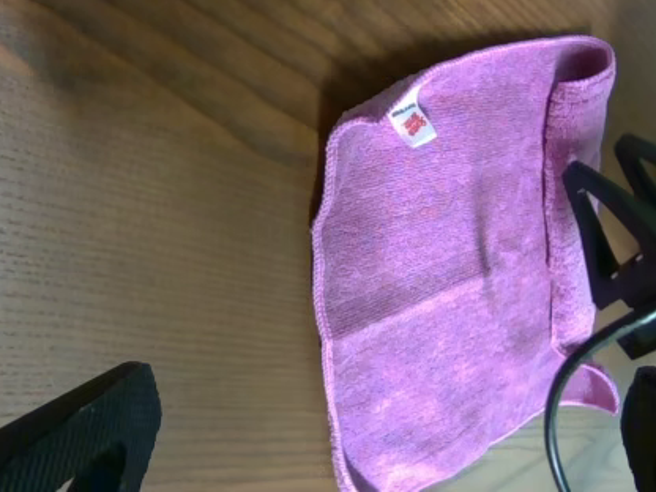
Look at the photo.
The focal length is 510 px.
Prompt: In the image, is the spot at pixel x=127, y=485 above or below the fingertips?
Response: below

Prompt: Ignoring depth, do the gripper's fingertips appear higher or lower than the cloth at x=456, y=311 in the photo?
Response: lower

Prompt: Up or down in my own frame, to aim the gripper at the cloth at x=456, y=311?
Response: down

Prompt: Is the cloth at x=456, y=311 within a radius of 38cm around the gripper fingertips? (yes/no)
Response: yes

